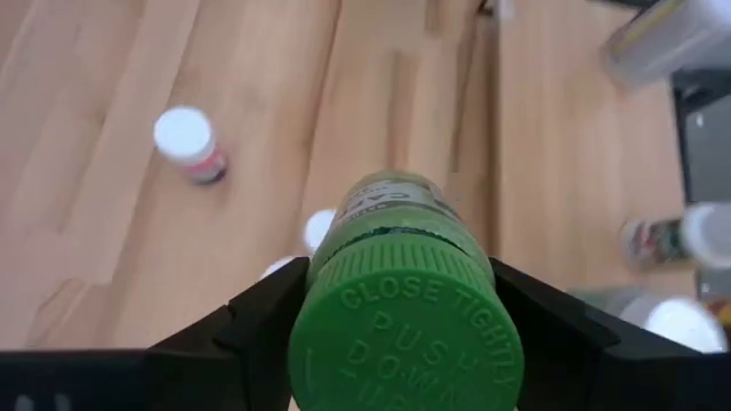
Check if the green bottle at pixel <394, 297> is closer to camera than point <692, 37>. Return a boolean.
True

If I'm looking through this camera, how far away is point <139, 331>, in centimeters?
29.6

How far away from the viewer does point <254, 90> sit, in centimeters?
35.9

